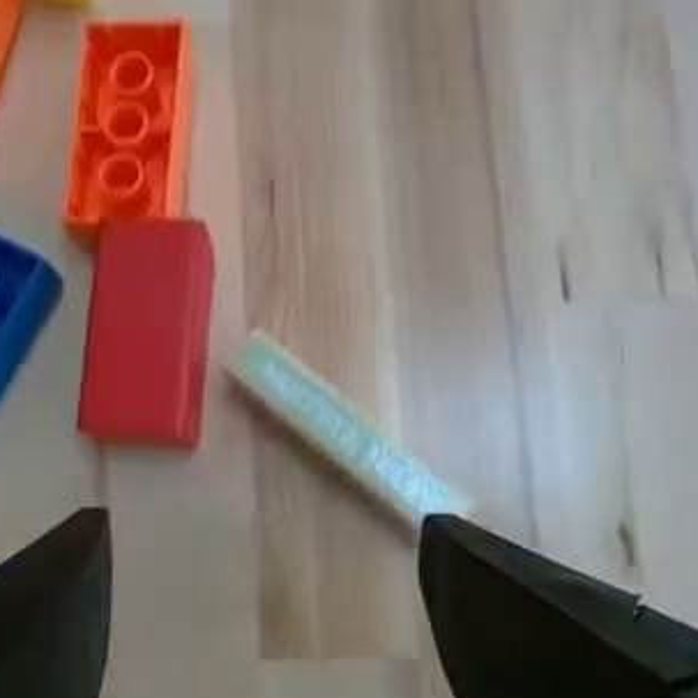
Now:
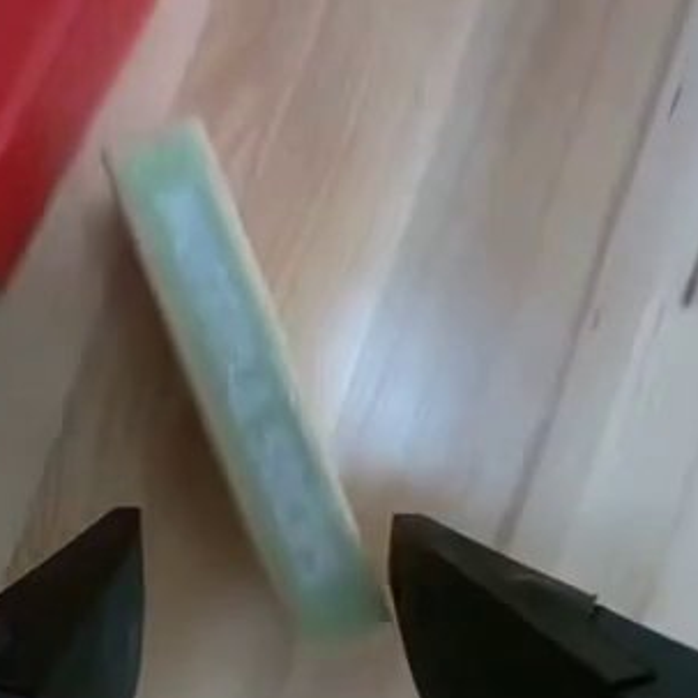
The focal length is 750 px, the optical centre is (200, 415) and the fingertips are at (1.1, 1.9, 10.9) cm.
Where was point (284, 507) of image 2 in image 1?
[397, 480]
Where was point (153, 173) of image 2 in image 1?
[250, 362]
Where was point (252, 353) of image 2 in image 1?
[341, 418]
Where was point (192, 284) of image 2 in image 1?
[296, 402]
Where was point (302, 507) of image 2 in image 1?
[406, 475]
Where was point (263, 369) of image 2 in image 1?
[350, 422]
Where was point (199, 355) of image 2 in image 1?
[316, 433]
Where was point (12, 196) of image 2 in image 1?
[191, 400]
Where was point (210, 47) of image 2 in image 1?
[251, 284]
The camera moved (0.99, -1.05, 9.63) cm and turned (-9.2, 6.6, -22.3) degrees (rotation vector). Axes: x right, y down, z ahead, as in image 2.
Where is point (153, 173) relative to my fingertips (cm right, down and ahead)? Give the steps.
In image 1: (250, 362)
Lens distortion: small
Without the rotation = (250, 362) rotated by (9.2, -6.6, 22.3) degrees = (206, 249)
Shift in y = 249 - 173 = 76 px
Pixels from centre = 249 - 415 = -166 px
Depth = (focal length * move down - pixels from centre * move ahead) / shift = (750 * (-1.05) - (-166) * 9.63) / 76 = (-787.5 - (-1598.58)) / 76 = 811.08 / 76 = 10.7 cm
Right of the camera = (x - centre x) * depth / focal length = (153 - 200) * 10.7 / 750 = -0.7 cm
Down from the camera = (y - centre y) * depth / focal length = (173 - 415) * 10.7 / 750 = -3.5 cm
From the fingertips = (right, down, depth) - fingertips = (-0.7, -3.5, 10.7) - (1.1, 1.9, 10.9) = (-1.8, -5.4, -0.2) cm
Would the fingertips close on that exact spot? no
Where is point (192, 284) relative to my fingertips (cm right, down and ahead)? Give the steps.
In image 1: (296, 402)
Lens distortion: small
Without the rotation = (296, 402) rotated by (9.2, -6.6, 22.3) degrees = (233, 305)
Shift in x = 233 - 192 = 41 px
Pixels from centre = 233 - 200 = 33 px
Depth = (focal length * move right - pixels from centre * move ahead) / shift = (750 * 0.99 - 33 * 9.63) / 41 = (742.5 - 317.79) / 41 = 424.71 / 41 = 10.4 cm
Right of the camera = (x - centre x) * depth / focal length = (192 - 200) * 10.4 / 750 = -0.1 cm
Down from the camera = (y - centre y) * depth / focal length = (284 - 415) * 10.4 / 750 = -1.8 cm
From the fingertips = (right, down, depth) - fingertips = (-0.1, -1.8, 10.4) - (1.1, 1.9, 10.9) = (-1.2, -3.7, -0.5) cm
Would the fingertips close on that exact spot? no
